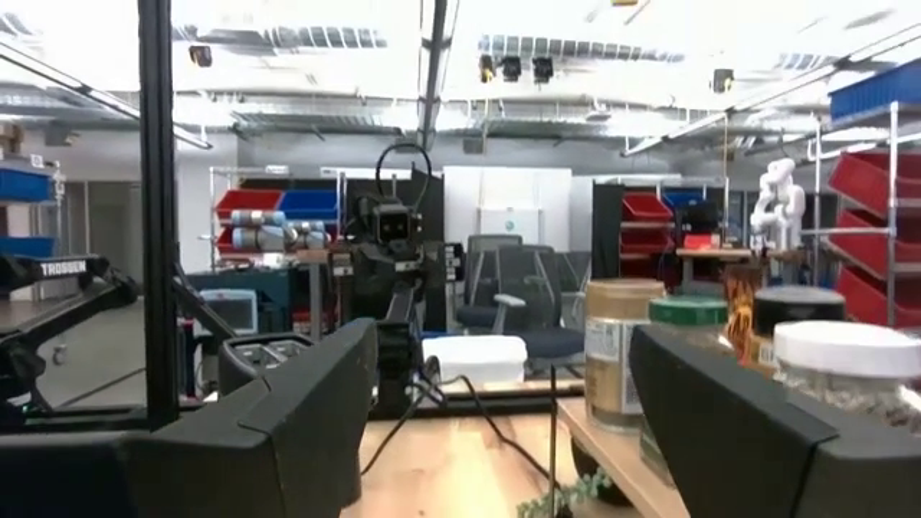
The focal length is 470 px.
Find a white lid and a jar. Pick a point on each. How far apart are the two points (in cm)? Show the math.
White lid: pixel (839, 347), depth ~ 16.6 cm
Jar: pixel (619, 297), depth ~ 34.3 cm
Offset across the image ~ 2.0 cm
Depth offset = 34.3 - 16.6 = 17.7 cm
Straight-line distance = sqrt(offset across the image**2 + depth offset**2) = sqrt(2.0**2 + 17.7**2) = 17.8 cm
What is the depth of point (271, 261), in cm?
258.8
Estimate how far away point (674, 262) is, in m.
4.526
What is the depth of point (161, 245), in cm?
70.7
